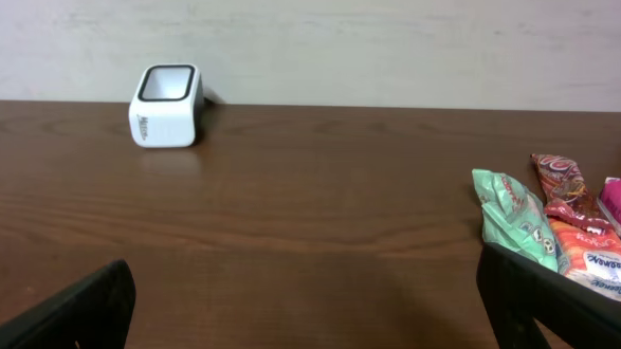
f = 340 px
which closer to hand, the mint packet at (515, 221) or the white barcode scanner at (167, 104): The mint packet.
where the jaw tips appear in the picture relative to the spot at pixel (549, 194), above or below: Below.
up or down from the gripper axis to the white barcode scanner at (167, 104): Down.
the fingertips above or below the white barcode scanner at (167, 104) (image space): Below.
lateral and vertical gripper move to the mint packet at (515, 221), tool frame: Right: 7.4 inches, then down: 4.0 inches.
